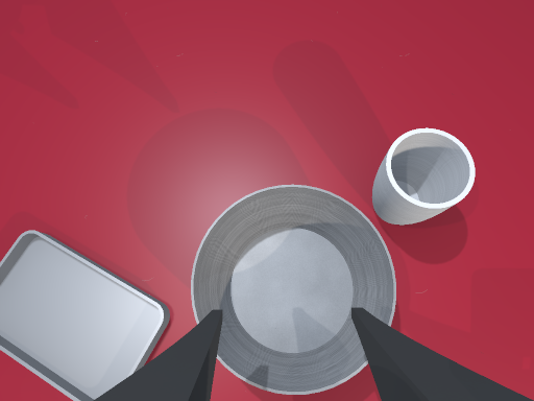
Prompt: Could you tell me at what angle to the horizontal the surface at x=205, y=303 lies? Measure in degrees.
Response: 77

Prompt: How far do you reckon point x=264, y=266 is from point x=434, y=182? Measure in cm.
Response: 14

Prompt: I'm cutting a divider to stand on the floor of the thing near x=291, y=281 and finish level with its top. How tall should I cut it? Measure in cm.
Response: 6

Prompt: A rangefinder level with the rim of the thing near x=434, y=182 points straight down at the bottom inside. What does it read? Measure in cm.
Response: 7

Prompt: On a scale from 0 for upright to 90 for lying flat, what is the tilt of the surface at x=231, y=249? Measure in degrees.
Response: 17

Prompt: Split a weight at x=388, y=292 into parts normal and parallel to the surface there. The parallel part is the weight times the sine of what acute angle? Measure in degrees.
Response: 81

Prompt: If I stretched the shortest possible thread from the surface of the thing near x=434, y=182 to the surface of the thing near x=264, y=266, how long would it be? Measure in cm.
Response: 2

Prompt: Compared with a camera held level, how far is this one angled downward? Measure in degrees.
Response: 73

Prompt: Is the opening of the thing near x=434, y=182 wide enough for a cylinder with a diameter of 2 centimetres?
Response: yes

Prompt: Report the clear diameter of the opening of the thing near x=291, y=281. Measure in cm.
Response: 12

